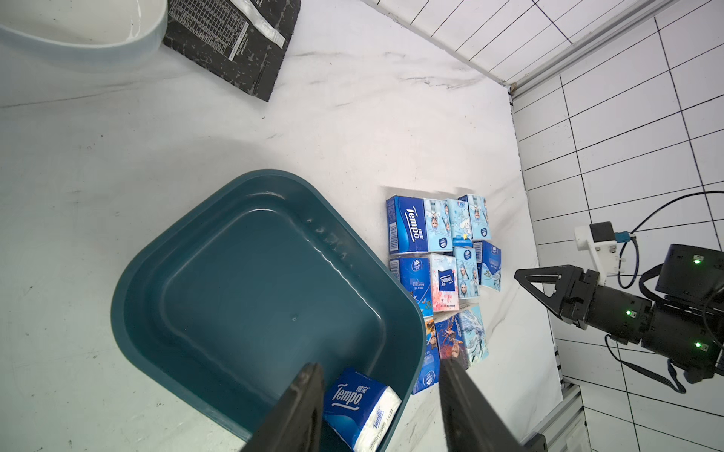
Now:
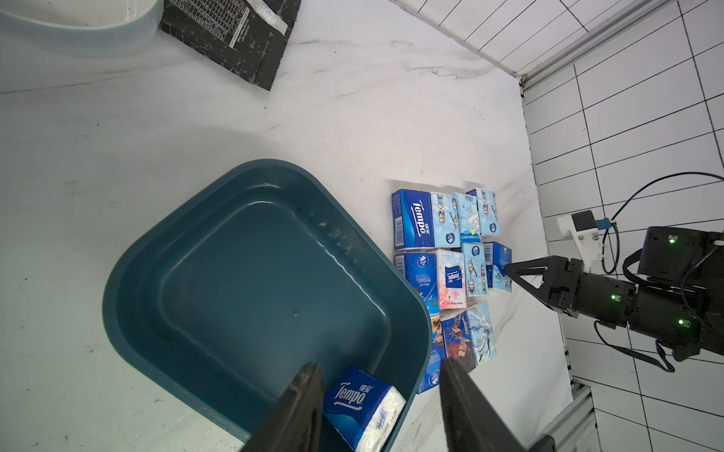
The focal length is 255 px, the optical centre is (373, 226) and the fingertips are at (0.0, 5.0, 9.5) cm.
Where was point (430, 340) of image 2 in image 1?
[424, 342]
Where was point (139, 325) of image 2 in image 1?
[144, 331]
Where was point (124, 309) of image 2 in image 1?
[130, 316]
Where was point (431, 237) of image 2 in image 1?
[424, 242]
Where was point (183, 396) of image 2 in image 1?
[188, 398]
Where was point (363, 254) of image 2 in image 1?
[359, 260]
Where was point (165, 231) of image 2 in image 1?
[170, 240]
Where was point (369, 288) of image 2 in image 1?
[365, 292]
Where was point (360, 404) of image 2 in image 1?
[357, 404]
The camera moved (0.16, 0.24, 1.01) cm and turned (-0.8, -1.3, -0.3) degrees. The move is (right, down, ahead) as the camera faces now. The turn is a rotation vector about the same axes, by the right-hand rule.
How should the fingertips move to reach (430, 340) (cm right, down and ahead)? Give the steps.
Match in image 1: (424, 342)
Lens distortion: small
With the camera's turn undone = (424, 342) rotated by (0.8, 1.3, 0.3) degrees = (429, 339)
Shift in x = 429 - 430 = -1 px, too small to triangulate
Depth: about 25.6 cm
Right of the camera: about 5.6 cm
Down from the camera: about 10.7 cm
From the fingertips = (right, down, depth) - fingertips = (5.6, 10.7, 25.6) - (0.0, 5.0, 9.5) = (5.6, 5.7, 16.1) cm
Would closing now pinch that exact spot? no
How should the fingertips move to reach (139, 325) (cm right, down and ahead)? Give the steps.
Match in image 1: (144, 331)
Lens distortion: small
With the camera's turn undone = (144, 331) rotated by (0.8, 1.3, 0.3) degrees = (155, 324)
Shift in x = 155 - 139 = 16 px
Pixels from centre = 155 - 373 = -218 px
Depth = (focal length * move right - pixels from centre * move ahead) / shift = (255 * 0.16 - (-218) * 1.01) / 16 = (40.8 - (-220.18)) / 16 = 260.98 / 16 = 16.3 cm
Right of the camera: about -15.1 cm
Down from the camera: about 6.0 cm
From the fingertips = (right, down, depth) - fingertips = (-15.1, 6.0, 16.3) - (0.0, 5.0, 9.5) = (-15.1, 1.0, 6.8) cm
Would closing now pinch that exact spot? no
